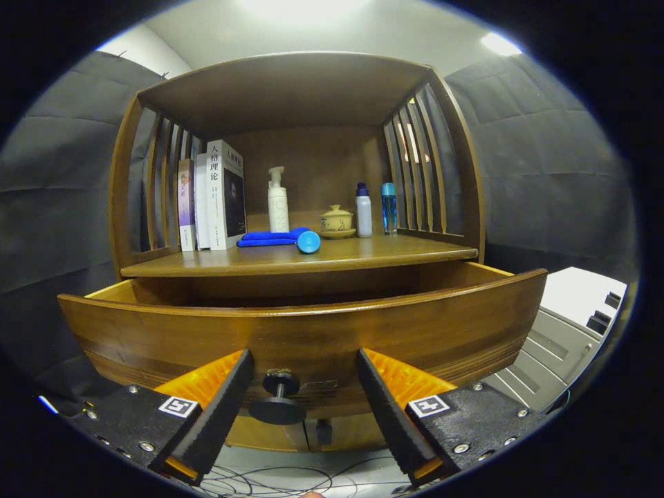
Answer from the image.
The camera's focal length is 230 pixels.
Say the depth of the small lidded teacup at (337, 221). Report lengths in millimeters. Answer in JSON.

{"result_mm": 484}

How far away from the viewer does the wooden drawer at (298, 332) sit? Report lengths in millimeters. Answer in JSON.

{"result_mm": 133}

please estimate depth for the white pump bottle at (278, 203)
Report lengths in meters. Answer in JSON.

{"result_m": 0.479}

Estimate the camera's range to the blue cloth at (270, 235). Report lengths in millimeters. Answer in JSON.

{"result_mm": 447}

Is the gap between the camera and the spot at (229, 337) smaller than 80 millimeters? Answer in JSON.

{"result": false}

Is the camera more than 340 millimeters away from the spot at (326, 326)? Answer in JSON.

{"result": false}

